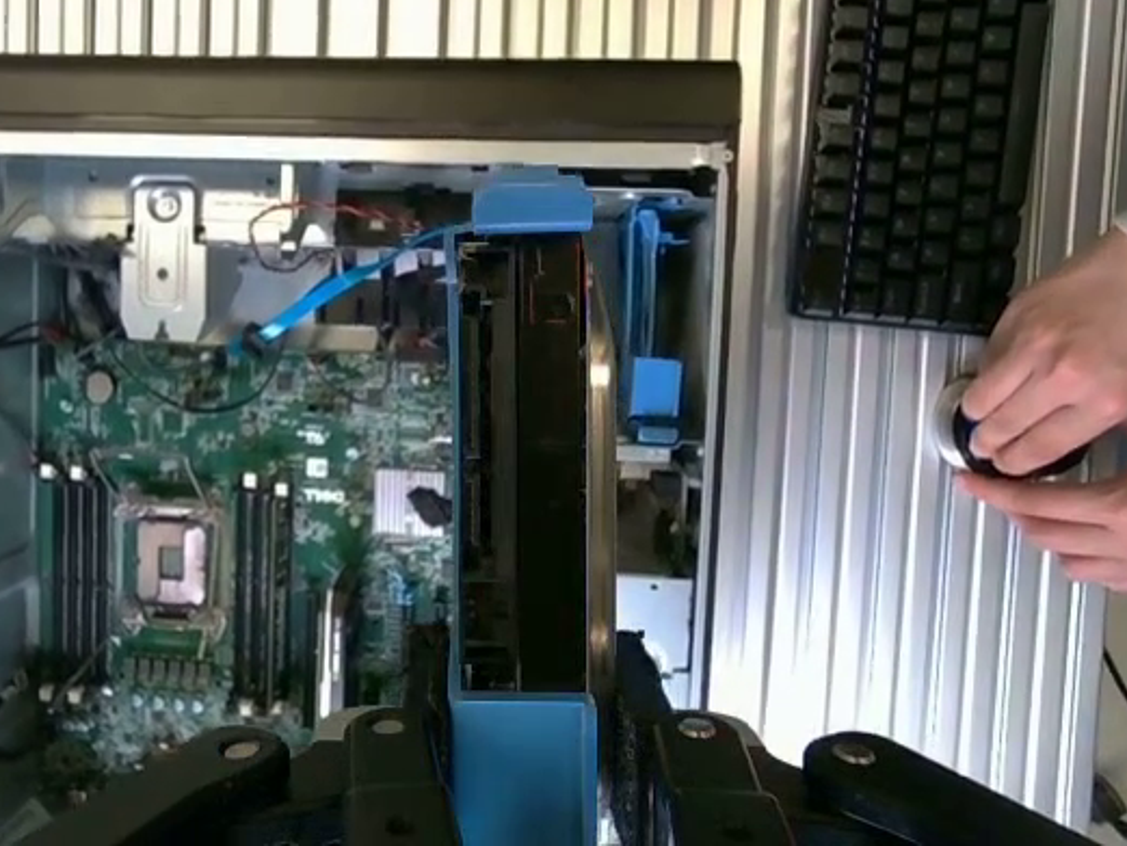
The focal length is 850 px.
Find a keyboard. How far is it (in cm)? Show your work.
Location: (929, 65)
Endpoints: (828, 52), (1040, 79)
Size in the image = sqrt((1040 - 828)^2 + (79 - 52)^2) = 214 px
Real size ≈ 12.0 cm
Depth = focal length * real size / size in the image = 850 * 12.0 / 214 = 47.7 cm
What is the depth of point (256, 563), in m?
0.549
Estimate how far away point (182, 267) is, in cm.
46.4
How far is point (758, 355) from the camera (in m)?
0.538
